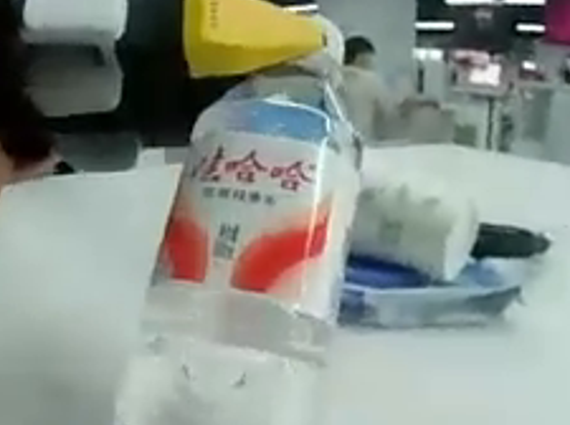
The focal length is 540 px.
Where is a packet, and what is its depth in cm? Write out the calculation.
Position in the image: (431, 259)
Opposite edges: (403, 264), (427, 192)
Size in pixels = √((427 − 403)² + (264 − 192)²) = 76 px
Actual size ≈ 4.6 cm
Depth = focal length × actual size ÷ size in pixels = 540 × 4.6 ÷ 76 = 32.7 cm
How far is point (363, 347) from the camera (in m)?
0.273
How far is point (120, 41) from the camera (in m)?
0.163
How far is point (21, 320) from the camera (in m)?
0.297
